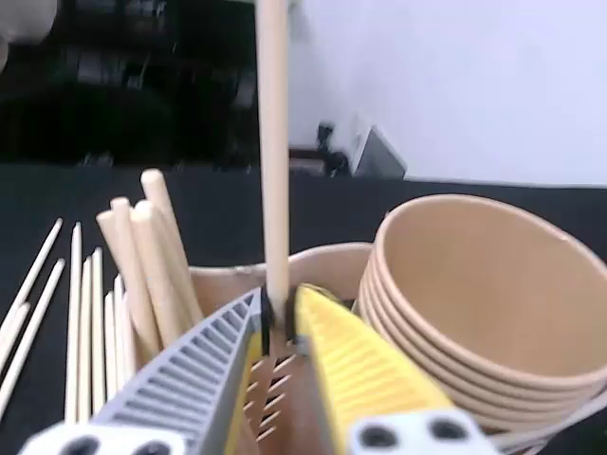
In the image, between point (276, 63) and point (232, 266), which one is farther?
point (232, 266)

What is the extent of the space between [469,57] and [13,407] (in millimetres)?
1085

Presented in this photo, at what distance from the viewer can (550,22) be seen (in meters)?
0.805

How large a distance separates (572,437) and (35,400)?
0.339m

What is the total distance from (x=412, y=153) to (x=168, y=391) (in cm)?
125.6

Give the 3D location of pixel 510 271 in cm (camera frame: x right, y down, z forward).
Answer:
(8.6, 1.8, 17.7)

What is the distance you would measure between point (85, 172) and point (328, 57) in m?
1.441

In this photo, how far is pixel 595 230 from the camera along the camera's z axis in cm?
48.0

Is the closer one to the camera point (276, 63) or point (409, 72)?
point (276, 63)

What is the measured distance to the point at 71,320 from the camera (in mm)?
290

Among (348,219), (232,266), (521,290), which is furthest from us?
(348,219)

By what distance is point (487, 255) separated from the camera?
0.180 metres

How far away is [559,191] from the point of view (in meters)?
0.531

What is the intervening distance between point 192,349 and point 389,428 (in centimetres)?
4.7

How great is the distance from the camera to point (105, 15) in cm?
126.1

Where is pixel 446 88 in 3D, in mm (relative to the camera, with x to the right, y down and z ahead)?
(370, -358, 1107)

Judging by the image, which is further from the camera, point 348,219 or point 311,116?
point 311,116

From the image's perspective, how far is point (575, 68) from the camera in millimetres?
759

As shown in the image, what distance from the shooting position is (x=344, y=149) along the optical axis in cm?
174.5

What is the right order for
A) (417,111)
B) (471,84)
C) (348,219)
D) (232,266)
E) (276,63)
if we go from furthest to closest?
(417,111) → (471,84) → (348,219) → (232,266) → (276,63)

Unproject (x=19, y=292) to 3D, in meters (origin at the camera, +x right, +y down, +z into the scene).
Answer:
(-0.199, 0.046, 0.303)

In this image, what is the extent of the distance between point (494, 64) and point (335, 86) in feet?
2.876

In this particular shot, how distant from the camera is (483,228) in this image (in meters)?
0.176
